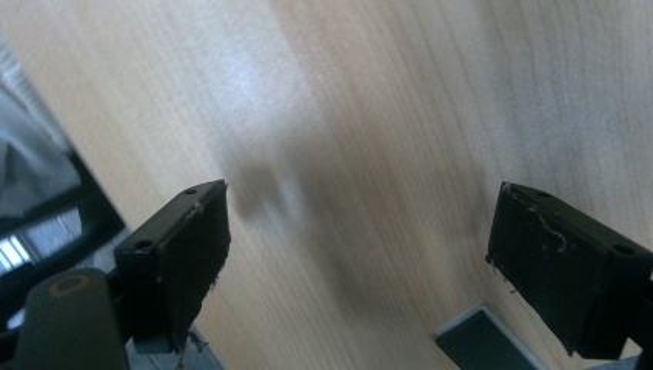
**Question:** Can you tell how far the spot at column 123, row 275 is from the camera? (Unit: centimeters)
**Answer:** 6.1

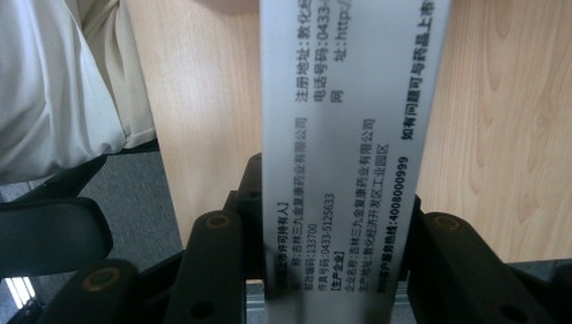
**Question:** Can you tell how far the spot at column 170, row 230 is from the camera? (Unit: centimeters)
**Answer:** 102.2

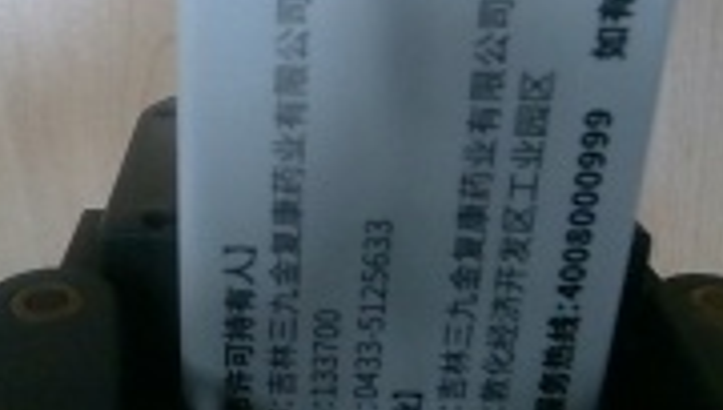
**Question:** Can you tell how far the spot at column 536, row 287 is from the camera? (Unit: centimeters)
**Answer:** 7.2

